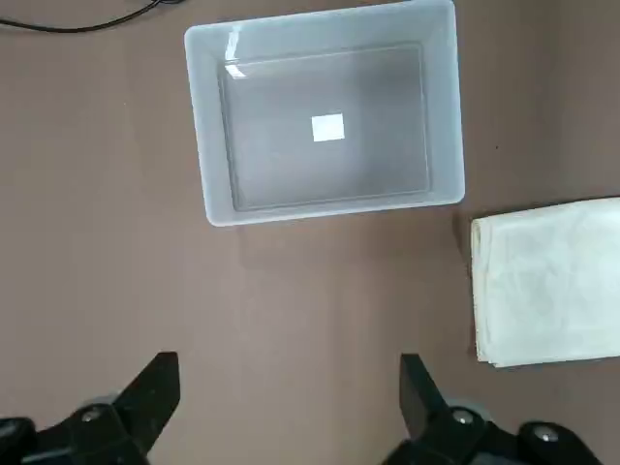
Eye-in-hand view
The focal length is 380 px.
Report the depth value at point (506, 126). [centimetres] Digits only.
55.0

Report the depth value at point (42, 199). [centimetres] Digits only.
57.8

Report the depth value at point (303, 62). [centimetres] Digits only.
54.7

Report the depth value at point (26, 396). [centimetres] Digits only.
61.7

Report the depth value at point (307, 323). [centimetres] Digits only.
59.2

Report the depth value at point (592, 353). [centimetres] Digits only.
57.3

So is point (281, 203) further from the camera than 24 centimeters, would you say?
Yes

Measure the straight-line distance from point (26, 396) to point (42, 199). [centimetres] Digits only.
33.0

